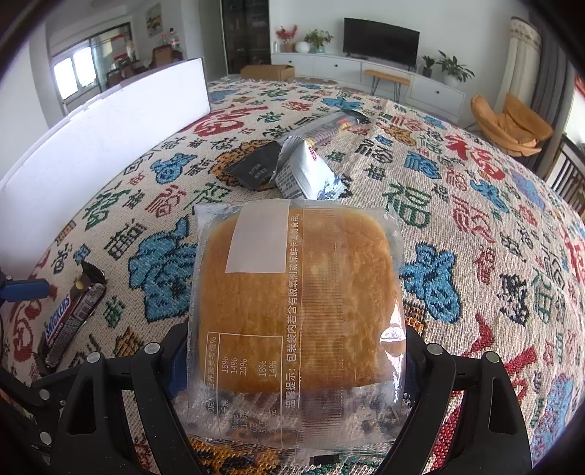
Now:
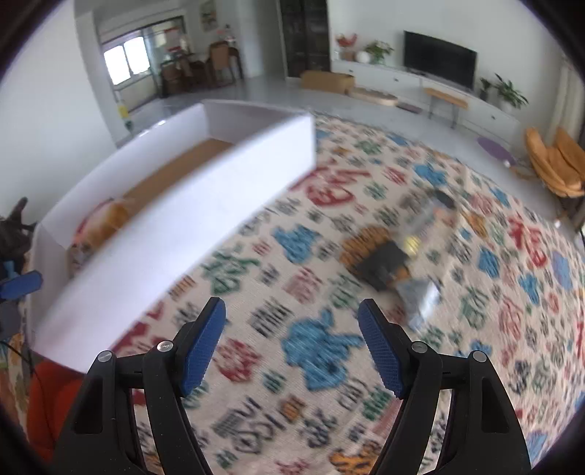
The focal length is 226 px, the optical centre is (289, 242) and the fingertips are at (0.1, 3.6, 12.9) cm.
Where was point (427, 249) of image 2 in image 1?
[327, 150]
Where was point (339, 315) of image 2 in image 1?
[197, 223]
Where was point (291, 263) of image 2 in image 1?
[159, 184]
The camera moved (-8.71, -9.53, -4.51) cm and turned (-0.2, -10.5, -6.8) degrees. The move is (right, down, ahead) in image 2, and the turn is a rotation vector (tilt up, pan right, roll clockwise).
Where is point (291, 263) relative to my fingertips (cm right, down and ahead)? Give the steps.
In image 1: (159, 184)
Lens distortion: too large to triangulate
Depth by eye ≈ 25.8 cm
Right of the camera = (x - centre x) × depth / focal length = (291 - 289) × 25.8 / 226 = 0.2 cm
Down from the camera = (y - centre y) × depth / focal length = (263 - 242) × 25.8 / 226 = 2.4 cm
From the fingertips = (right, down, depth) - fingertips = (0.2, 2.4, 25.8) - (0.1, 3.6, 12.9) = (0.1, -1.2, 12.9) cm
If I closed now, would that point be between the fingertips? no
